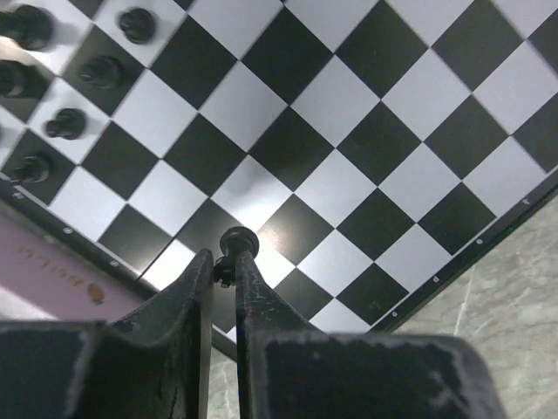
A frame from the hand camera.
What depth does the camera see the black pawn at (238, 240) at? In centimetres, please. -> The camera sees the black pawn at (238, 240) at a depth of 15.8 centimeters.
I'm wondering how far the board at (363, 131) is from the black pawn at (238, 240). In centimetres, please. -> The segment joining the black pawn at (238, 240) and the board at (363, 131) has a length of 8.8 centimeters.
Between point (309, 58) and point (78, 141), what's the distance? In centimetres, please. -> The direct distance between point (309, 58) and point (78, 141) works out to 12.3 centimeters.
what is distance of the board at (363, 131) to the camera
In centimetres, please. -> The estimated depth of the board at (363, 131) from the camera is 19.6 centimeters.
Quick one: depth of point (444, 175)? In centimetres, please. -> The distance between the lens and point (444, 175) is 20.7 centimeters.
